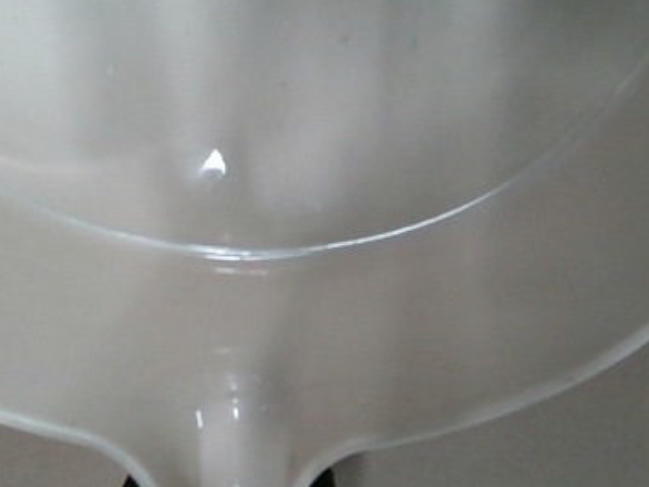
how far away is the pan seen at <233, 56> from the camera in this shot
Roughly 0.175m.
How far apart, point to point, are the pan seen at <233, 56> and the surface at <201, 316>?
Roughly 0.065m.
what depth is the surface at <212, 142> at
Roughly 0.184m.
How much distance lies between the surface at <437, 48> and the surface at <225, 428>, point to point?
Roughly 0.103m.
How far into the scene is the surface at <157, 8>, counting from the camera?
Roughly 0.171m.
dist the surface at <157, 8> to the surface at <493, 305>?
Roughly 0.106m.
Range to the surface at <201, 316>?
Roughly 0.178m.
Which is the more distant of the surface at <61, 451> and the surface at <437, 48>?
The surface at <61, 451>.
